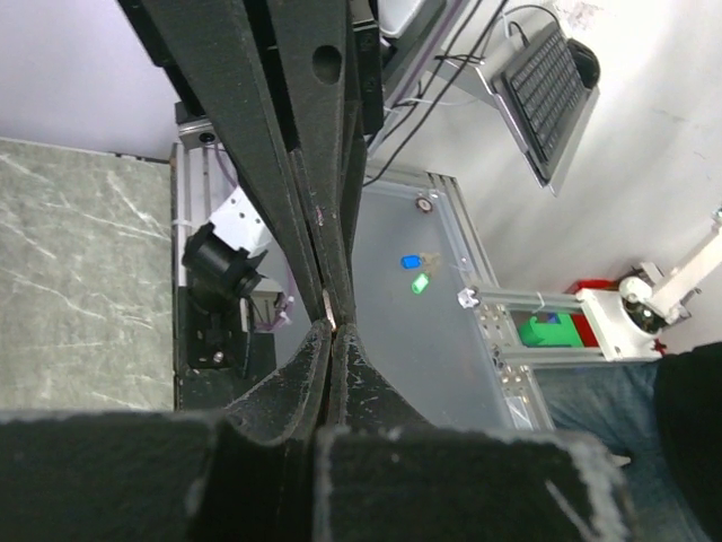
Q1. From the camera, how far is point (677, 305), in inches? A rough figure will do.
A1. 36 inches

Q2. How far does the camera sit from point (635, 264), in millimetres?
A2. 2036 millimetres

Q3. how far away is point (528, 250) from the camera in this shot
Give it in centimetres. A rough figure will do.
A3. 173 centimetres

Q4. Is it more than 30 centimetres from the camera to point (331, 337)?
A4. No

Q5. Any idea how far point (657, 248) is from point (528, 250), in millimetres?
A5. 641 millimetres

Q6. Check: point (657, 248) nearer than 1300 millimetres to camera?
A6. No

